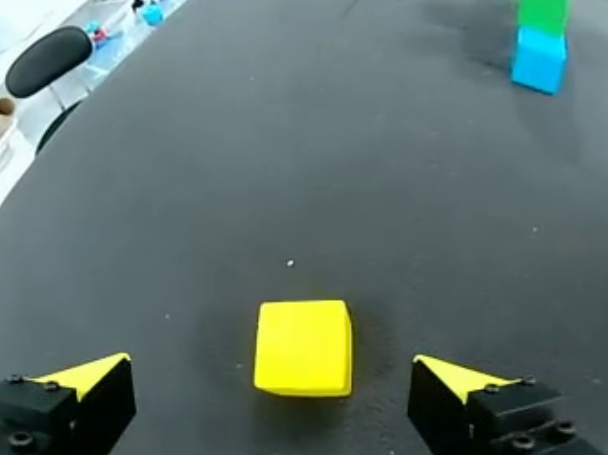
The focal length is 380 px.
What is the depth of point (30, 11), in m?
0.973
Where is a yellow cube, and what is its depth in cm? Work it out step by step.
Pixel: (306, 335)
Endpoints: (255, 348), (350, 348)
Apparent size = 350 - 255 = 95 px
True size ≈ 3.1 cm
Distance from the camera = focal length × true size / apparent size = 380 × 3.1 / 95 = 12.4 cm
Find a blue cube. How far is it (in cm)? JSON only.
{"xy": [539, 57], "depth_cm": 16.1}
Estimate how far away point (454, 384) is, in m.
0.080
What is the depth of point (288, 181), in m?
0.193
